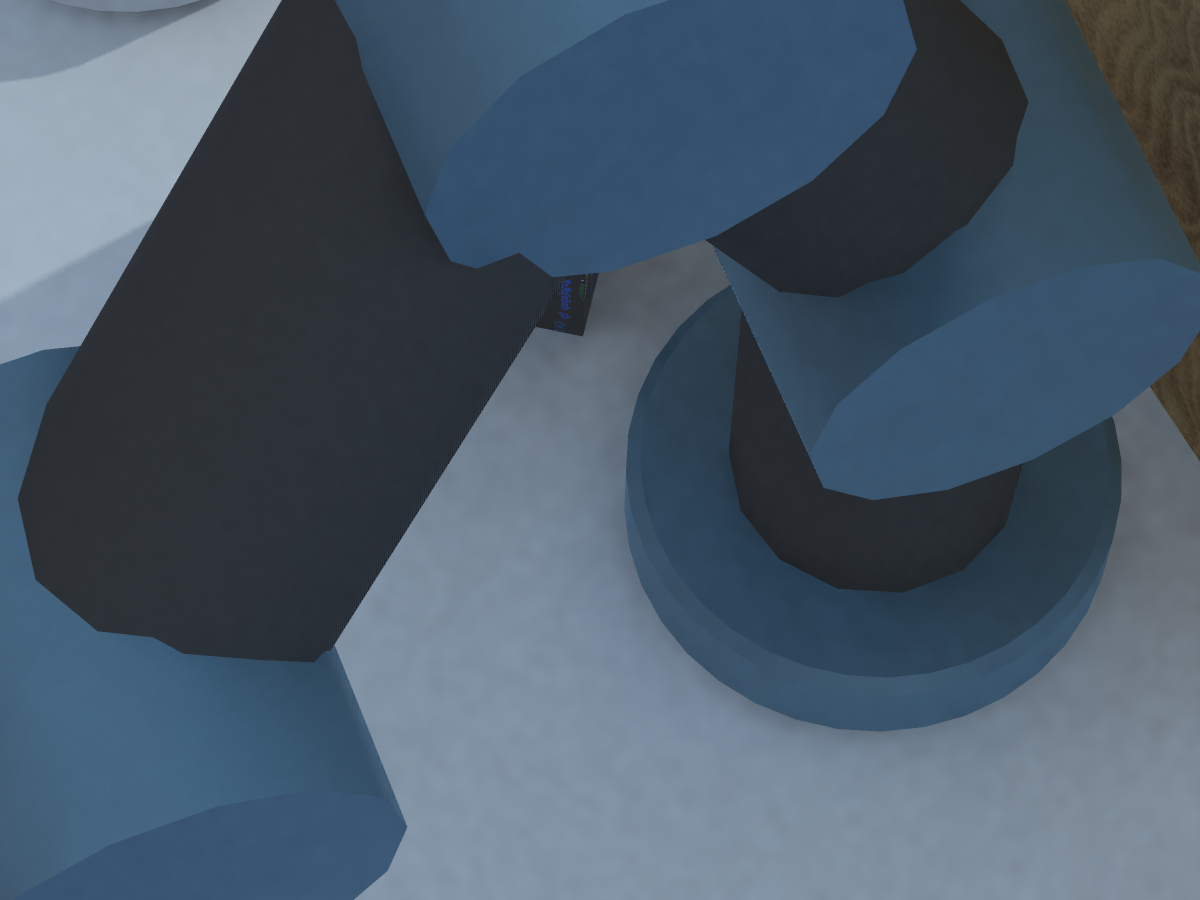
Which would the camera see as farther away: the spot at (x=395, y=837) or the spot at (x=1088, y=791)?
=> The spot at (x=1088, y=791).
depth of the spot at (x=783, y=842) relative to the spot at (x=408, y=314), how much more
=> 0.32 m.
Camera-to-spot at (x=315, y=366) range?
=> 0.93 m.
